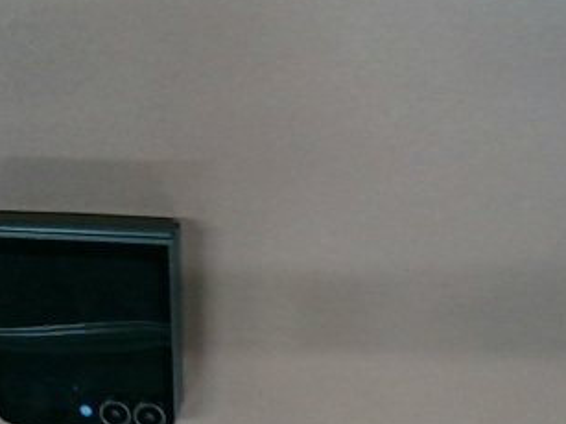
Euclidean distance the phone located at [76, 321] to the surface at [144, 34] = 0.102 m
the surface at [129, 268] distance from viewpoint = 0.242 m
the surface at [144, 34] range from camera = 0.232 m
the phone located at [76, 321] range from camera = 0.250 m
the surface at [402, 76] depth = 0.233 m
true distance the surface at [402, 76] to the surface at [11, 137] = 0.134 m
depth at the surface at [11, 137] = 0.245 m
